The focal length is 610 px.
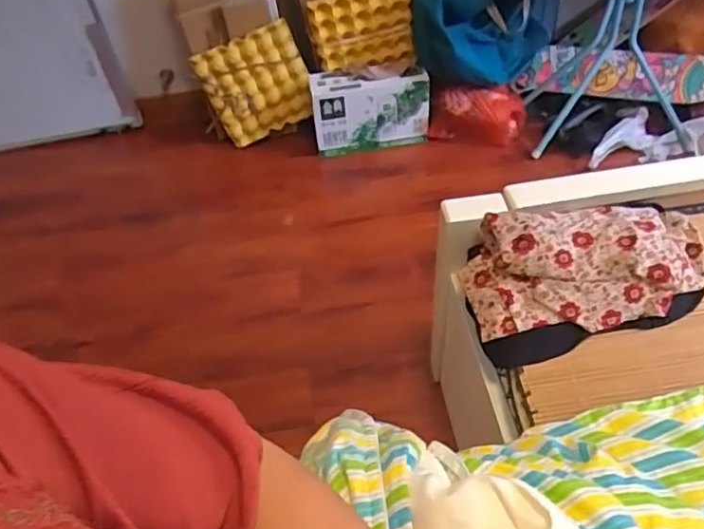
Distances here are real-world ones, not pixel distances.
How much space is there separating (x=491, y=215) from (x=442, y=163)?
0.96m

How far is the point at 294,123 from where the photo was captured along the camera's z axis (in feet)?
6.05

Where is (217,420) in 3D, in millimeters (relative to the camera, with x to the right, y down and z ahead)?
(-78, 90, 350)

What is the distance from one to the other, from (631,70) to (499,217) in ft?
3.69

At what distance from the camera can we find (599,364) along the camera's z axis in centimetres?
81.2

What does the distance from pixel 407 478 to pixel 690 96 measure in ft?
5.08

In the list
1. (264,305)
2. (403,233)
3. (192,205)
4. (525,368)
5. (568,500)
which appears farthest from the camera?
(192,205)

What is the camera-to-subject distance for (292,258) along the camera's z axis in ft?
4.97

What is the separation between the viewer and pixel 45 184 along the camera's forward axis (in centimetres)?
188.5

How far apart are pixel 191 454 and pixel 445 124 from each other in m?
1.54

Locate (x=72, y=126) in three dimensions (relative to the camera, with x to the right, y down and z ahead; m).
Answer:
(-0.901, -0.443, 1.963)

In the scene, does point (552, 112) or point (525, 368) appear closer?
point (525, 368)

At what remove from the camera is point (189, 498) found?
0.32m

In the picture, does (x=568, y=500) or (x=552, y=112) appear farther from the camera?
(x=552, y=112)

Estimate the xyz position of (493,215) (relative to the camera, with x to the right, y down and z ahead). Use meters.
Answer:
(0.205, -0.071, 0.875)

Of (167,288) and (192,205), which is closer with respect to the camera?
(167,288)

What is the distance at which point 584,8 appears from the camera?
1794 millimetres

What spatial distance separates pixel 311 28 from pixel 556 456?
139.0cm

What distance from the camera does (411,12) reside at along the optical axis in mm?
1663

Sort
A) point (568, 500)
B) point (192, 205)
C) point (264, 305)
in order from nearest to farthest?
point (568, 500) < point (264, 305) < point (192, 205)

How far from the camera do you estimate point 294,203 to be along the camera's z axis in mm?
1703

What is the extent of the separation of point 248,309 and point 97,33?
1.01 m

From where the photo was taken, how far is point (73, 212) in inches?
71.99
